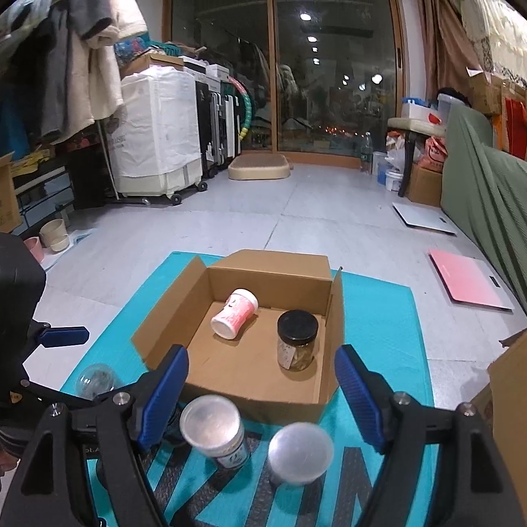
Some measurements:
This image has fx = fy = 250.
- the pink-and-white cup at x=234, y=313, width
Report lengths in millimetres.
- Roughly 46 millimetres.
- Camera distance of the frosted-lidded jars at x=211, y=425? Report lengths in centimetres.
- Roughly 20.0 centimetres.
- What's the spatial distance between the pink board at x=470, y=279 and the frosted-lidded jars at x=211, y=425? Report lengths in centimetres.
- Roughly 73.3 centimetres.
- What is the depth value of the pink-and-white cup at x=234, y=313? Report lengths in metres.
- Roughly 0.406 metres.
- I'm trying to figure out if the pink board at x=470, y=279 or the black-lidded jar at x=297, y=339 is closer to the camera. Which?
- The black-lidded jar.
